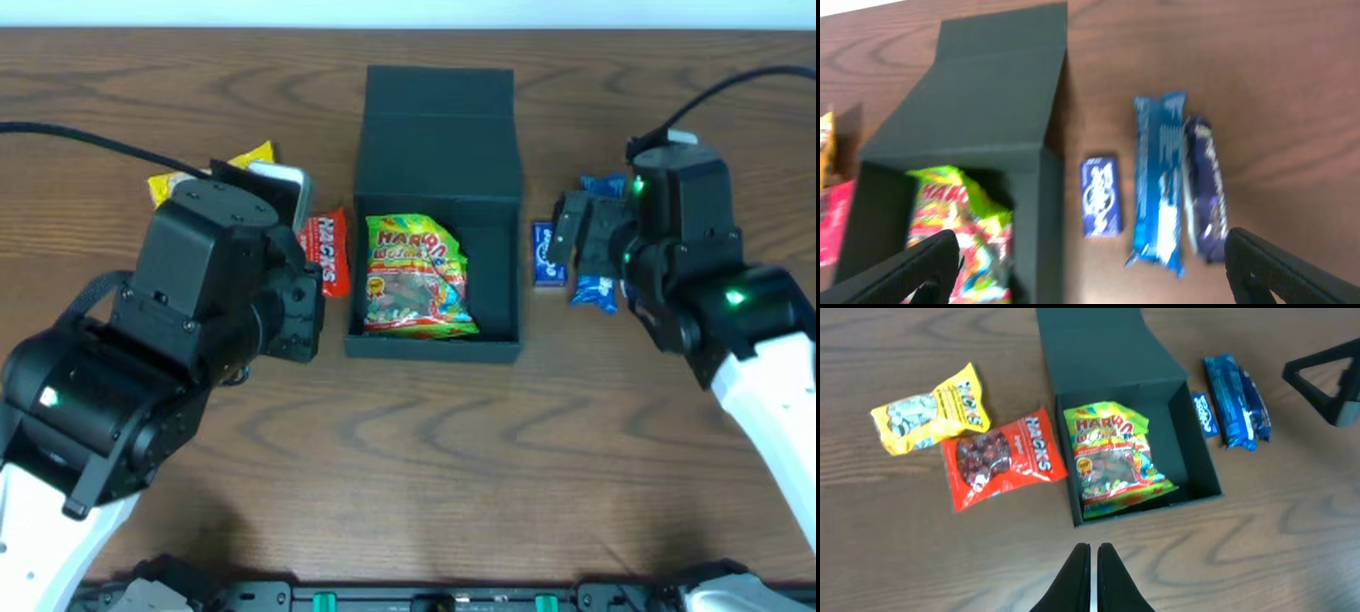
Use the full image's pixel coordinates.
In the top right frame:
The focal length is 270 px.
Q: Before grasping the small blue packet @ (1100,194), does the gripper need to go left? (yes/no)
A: No.
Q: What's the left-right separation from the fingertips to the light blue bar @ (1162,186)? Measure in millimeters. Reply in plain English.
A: Relative to the jaws, the side-to-side position of the light blue bar @ (1162,186) is 70 millimeters to the right.
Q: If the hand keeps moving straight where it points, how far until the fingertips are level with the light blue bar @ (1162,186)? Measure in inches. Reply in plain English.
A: The approach depth from the fingertips to the light blue bar @ (1162,186) is about 5.8 inches.
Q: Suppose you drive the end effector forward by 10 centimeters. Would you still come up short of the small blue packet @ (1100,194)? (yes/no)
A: Yes.
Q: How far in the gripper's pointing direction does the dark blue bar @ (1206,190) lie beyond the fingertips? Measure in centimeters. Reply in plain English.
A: The along-axis distance from the fingertips to the dark blue bar @ (1206,190) works out to 15.4 centimeters.
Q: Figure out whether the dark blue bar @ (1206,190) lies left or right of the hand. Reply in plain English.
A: The dark blue bar @ (1206,190) is positioned to the gripper's right.
